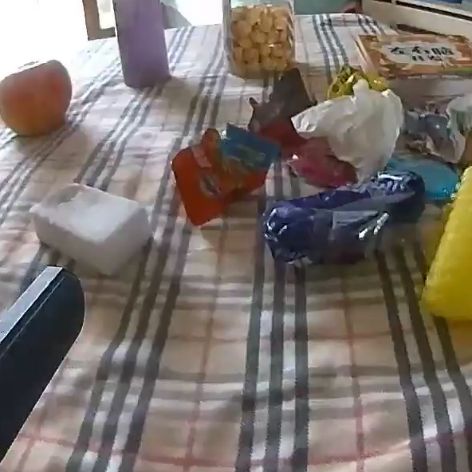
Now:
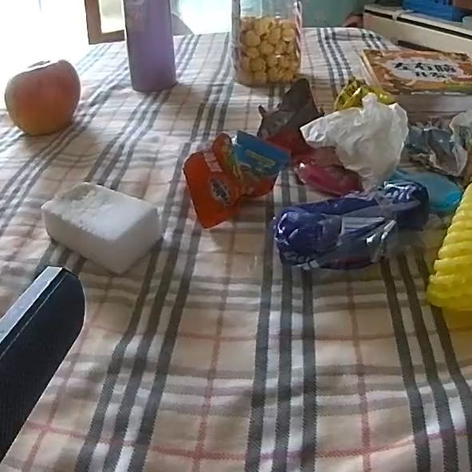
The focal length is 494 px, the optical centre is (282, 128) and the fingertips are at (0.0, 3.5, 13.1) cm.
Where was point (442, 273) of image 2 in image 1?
[440, 268]
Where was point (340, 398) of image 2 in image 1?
[334, 401]
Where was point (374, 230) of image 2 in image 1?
[367, 223]
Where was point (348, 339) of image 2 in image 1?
[341, 338]
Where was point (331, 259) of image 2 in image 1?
[324, 255]
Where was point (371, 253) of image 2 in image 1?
[364, 248]
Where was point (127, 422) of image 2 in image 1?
[115, 430]
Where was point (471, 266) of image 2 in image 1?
[471, 260]
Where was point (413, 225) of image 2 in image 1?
[408, 217]
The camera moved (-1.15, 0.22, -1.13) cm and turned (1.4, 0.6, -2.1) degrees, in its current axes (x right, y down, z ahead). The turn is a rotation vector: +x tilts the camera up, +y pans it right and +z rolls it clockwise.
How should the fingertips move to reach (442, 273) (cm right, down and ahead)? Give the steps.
Same point in image 1: (440, 268)
Lens distortion: too large to triangulate
Depth ≈ 25.8 cm
Right of the camera ≈ 9.0 cm
Down from the camera ≈ 8.1 cm
From the fingertips = (right, down, depth) - fingertips = (9.0, 8.1, 25.8) - (0.0, 3.5, 13.1) = (9.0, 4.6, 12.7) cm
If I closed now, would that point be between the fingertips? no
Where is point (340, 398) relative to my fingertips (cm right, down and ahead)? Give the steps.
Same point in image 1: (334, 401)
Lens distortion: too large to triangulate
Depth ≈ 22.1 cm
Right of the camera ≈ 2.9 cm
Down from the camera ≈ 13.6 cm
From the fingertips = (right, down, depth) - fingertips = (2.9, 13.6, 22.1) - (0.0, 3.5, 13.1) = (2.9, 10.1, 9.0) cm
If I closed now, would that point be between the fingertips? no
